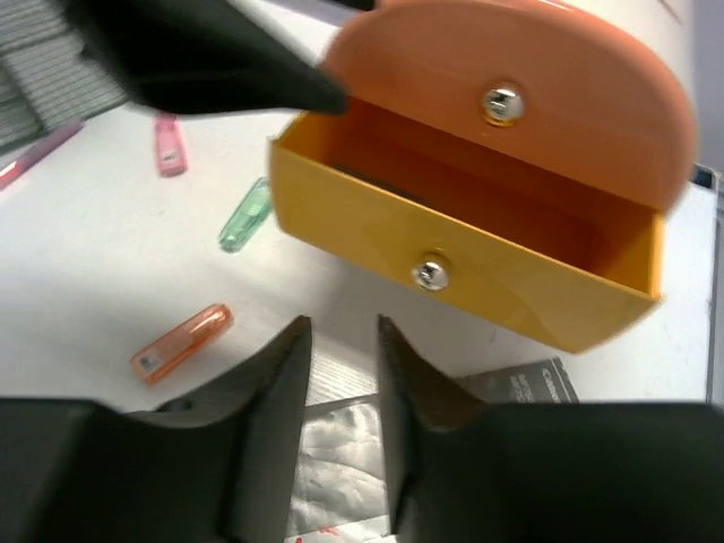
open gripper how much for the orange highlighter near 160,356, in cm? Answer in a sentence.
The orange highlighter near 160,356 has a width of 2.6 cm.

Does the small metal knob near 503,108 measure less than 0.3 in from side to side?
No.

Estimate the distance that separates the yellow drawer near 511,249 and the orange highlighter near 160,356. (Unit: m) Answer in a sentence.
The yellow drawer near 511,249 and the orange highlighter near 160,356 are 0.272 m apart.

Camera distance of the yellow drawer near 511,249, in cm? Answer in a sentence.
The yellow drawer near 511,249 is at a depth of 22.6 cm.

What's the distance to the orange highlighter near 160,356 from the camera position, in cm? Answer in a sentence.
The distance between the lens and the orange highlighter near 160,356 is 34.2 cm.

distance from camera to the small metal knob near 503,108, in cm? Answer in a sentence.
In this image, the depth of the small metal knob near 503,108 is roughly 21.9 cm.

